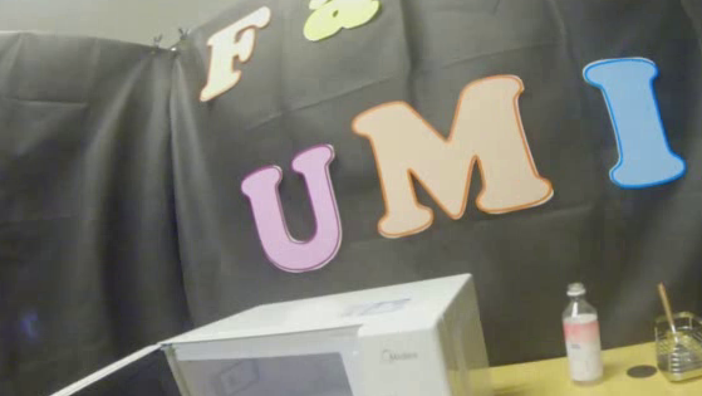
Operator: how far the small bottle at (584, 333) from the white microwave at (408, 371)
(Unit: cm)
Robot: 36.8
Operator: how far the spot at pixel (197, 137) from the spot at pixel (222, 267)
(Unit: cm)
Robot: 44.6
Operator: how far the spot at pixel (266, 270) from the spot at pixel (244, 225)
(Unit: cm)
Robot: 14.9
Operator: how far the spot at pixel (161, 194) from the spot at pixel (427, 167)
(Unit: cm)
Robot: 82.4
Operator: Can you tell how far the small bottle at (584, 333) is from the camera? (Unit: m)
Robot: 0.513
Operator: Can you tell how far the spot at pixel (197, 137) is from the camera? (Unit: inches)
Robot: 45.7
